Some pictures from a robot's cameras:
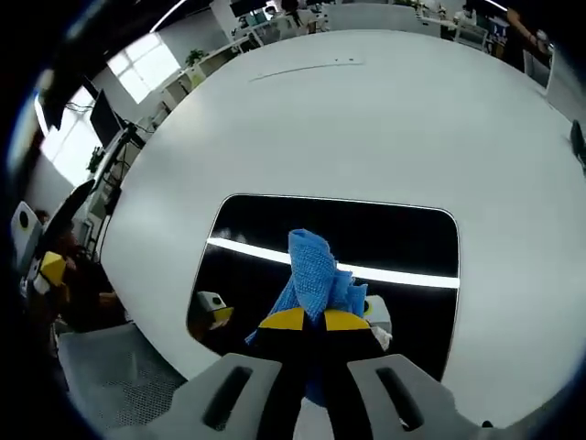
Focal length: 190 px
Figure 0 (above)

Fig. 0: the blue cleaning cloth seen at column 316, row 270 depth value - 108 mm
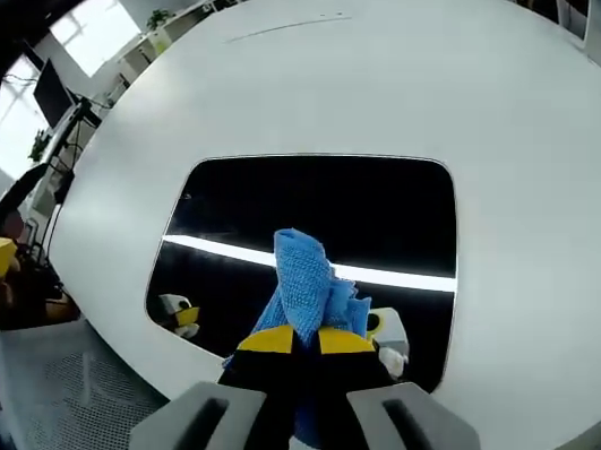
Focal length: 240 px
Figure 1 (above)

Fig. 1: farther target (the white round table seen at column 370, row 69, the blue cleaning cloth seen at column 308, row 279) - the white round table
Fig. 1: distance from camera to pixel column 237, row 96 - 263 mm
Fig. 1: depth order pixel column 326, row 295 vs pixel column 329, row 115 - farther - pixel column 329, row 115
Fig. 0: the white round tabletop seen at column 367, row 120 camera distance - 204 mm
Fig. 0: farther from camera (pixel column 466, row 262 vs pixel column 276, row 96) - pixel column 276, row 96
